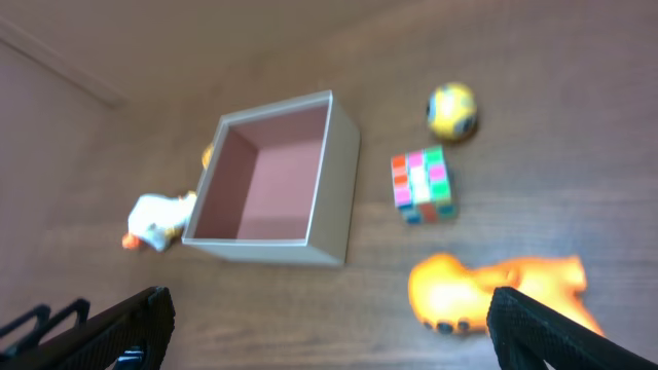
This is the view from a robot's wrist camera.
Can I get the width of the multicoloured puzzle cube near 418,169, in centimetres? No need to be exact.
6 centimetres
